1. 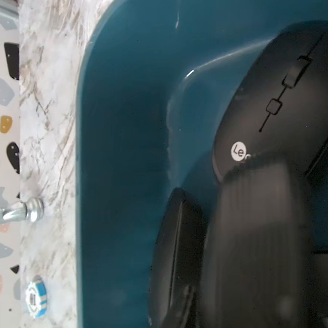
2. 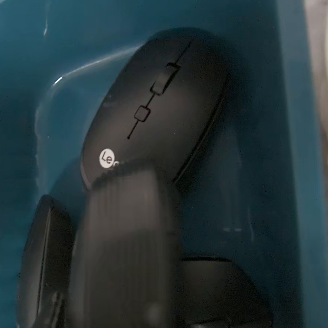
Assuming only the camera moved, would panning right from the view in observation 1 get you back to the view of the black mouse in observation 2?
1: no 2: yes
2: yes
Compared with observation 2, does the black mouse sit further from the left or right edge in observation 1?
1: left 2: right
1: left
